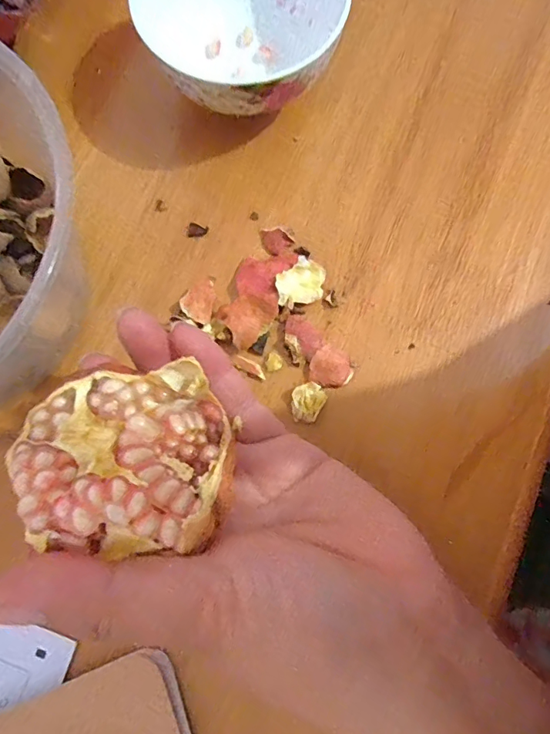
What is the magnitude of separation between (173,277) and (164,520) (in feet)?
0.46

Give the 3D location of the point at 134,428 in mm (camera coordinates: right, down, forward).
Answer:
(-38, 17, 127)

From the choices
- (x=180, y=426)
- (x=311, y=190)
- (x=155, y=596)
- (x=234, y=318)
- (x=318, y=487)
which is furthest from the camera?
(x=311, y=190)

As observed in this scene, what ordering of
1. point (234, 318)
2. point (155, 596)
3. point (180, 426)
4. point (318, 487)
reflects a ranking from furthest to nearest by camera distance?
point (234, 318)
point (318, 487)
point (180, 426)
point (155, 596)

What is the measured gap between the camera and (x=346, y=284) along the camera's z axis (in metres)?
0.23

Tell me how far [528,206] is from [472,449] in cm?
12.9

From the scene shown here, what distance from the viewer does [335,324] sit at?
22.4cm

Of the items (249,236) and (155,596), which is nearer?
(155,596)

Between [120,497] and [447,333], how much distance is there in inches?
6.67

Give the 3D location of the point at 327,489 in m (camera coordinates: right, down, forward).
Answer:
(0.019, 0.043, 0.163)

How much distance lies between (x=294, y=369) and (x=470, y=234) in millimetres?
114

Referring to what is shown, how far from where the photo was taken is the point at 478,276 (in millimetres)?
231

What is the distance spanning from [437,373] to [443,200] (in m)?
0.09

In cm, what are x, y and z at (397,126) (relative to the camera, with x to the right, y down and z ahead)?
(6.5, -12.8, 24.7)

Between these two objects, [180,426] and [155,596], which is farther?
[180,426]

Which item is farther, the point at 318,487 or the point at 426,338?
the point at 426,338

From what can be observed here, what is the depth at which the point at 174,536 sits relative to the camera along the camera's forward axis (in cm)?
12.2

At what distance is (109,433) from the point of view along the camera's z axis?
0.13m

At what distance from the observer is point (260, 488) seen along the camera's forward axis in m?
0.17

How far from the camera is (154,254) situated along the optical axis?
232 millimetres

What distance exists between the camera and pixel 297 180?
9.42 inches

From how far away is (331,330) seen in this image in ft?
0.73

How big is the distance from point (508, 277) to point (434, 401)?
0.240 ft
